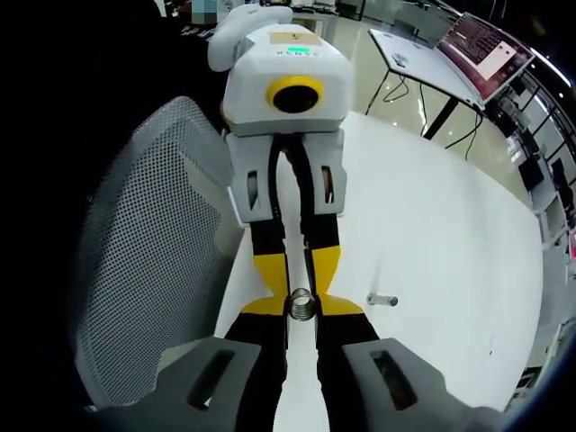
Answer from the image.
I'd like the distance from the camera to the spot at (338,188). Answer in centimeters. Don't use digits. Answer: Thirteen centimetres
how far away is the spot at (285,306) from the camera in this shot
Answer in centimeters. Don't use digits. Answer: Ten centimetres
Quick one: depth of the spot at (390,65), in centimeters? Don't use digits. Answer: Twenty-four centimetres
Farther one, the spot at (433,130) or the spot at (196,226)? Answer: The spot at (433,130)
Report the point-to-point distance between the spot at (285,306) and the spot at (164,216). Answer in centimeters. Don't use digits. Answer: Fifteen centimetres
What distance separates the spot at (164,216) from the camera, in centimeters? Don't use digits. Answer: Sixteen centimetres
